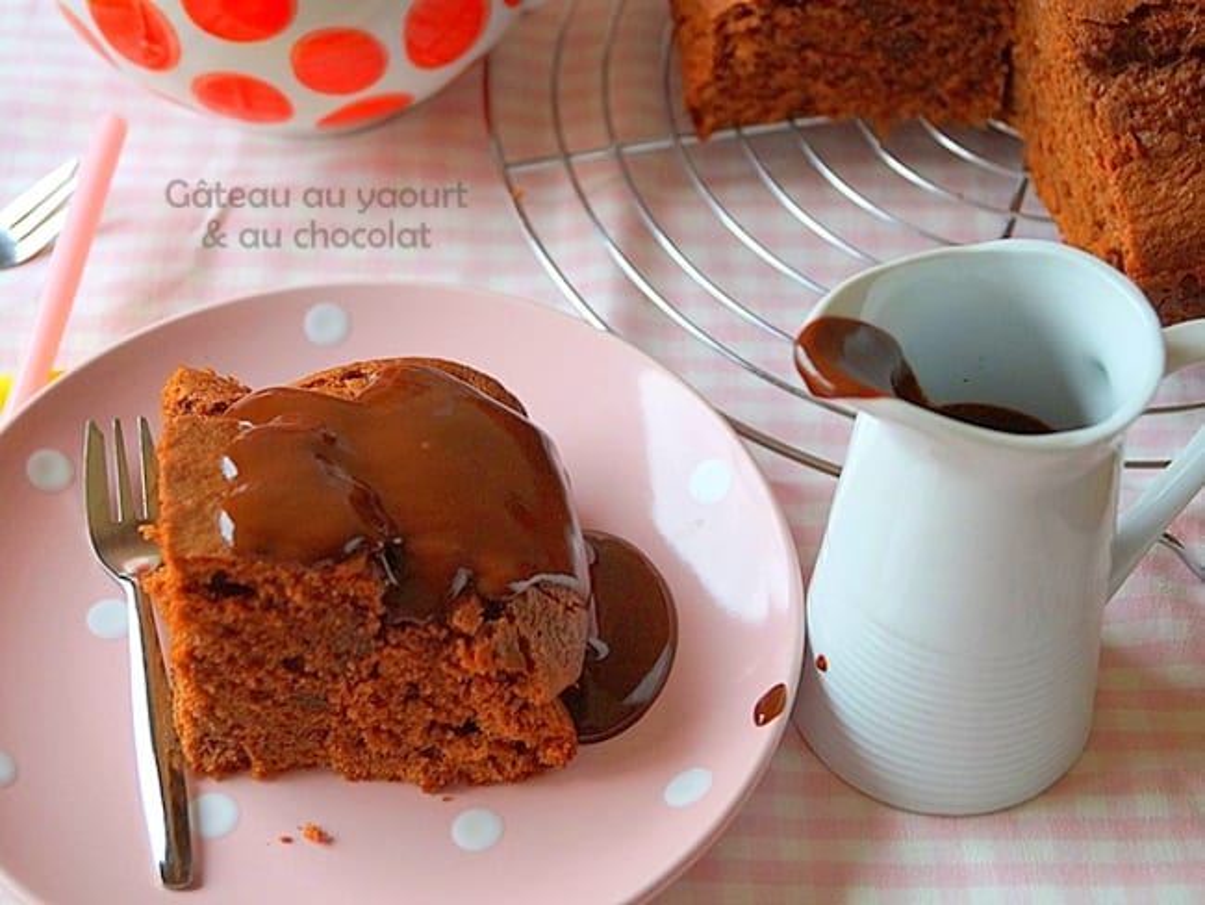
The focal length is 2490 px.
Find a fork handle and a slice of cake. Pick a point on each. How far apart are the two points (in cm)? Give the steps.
Fork handle: at (156, 746), depth ≈ 59.7 cm
Slice of cake: at (367, 577), depth ≈ 56.7 cm
Gap across the image ≈ 6.8 cm
Depth gap = 59.7 - 56.7 = 3.0 cm
Total distance = sqrt(gap across the image^2 + depth gap^2) = sqrt(6.8^2 + 3.0^2) = 7.4 cm
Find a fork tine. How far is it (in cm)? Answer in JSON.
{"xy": [95, 477], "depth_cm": 64.6}
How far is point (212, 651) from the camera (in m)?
0.581
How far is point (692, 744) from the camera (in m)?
0.597
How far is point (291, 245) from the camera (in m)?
0.759
